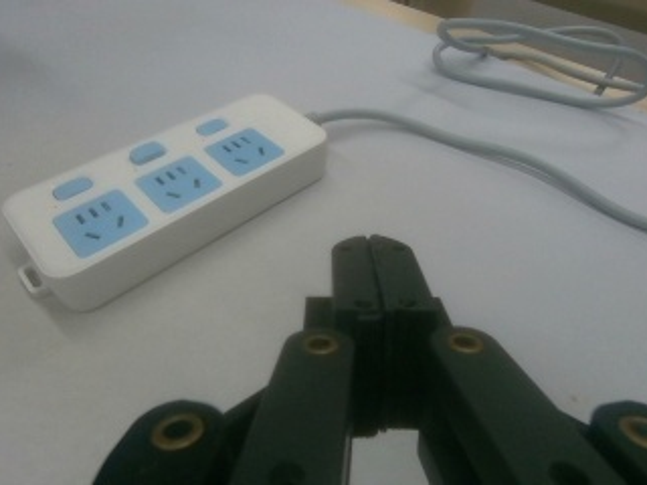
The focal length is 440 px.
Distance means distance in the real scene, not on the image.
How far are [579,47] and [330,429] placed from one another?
0.35 meters

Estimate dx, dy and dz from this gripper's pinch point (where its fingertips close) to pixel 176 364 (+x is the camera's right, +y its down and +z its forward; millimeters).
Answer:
(-75, 47, 82)

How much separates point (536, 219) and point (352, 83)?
0.19 metres

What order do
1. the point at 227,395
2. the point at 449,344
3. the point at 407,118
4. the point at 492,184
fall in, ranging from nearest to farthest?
1. the point at 449,344
2. the point at 227,395
3. the point at 492,184
4. the point at 407,118

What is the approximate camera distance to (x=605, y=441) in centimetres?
5.4

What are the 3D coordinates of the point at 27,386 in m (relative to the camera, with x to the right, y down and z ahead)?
(-0.124, 0.061, 0.185)

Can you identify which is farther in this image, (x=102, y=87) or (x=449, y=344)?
(x=102, y=87)

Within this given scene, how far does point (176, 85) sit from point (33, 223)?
18.6 cm

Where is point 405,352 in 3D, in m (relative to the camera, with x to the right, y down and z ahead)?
(0.015, 0.020, 0.080)

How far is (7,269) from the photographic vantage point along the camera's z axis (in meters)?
0.23

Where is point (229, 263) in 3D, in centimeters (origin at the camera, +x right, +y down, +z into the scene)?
(-4.9, 1.1, 23.3)

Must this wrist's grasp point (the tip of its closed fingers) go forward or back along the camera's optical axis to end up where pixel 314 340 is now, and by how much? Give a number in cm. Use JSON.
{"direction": "back", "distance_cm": 3.9}

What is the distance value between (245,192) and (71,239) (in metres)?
0.09

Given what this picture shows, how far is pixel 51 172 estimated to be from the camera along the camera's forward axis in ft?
0.91

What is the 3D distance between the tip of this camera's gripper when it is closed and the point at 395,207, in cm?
15.9

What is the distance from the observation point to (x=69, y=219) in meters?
0.21

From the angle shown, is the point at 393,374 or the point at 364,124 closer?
the point at 393,374

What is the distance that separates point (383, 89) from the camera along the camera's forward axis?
35.8cm

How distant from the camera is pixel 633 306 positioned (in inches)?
8.76

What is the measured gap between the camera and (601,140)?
12.60 inches

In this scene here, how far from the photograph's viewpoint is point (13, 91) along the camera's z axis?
13.26 inches

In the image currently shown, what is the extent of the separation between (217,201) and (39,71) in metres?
0.25

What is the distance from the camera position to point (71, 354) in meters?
0.20

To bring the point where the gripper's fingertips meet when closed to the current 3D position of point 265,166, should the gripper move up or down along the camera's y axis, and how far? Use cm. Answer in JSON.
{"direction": "up", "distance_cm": 4.8}

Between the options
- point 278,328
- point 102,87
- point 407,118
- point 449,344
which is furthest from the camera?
point 102,87

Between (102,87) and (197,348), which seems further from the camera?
(102,87)

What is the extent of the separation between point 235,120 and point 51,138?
0.14 m
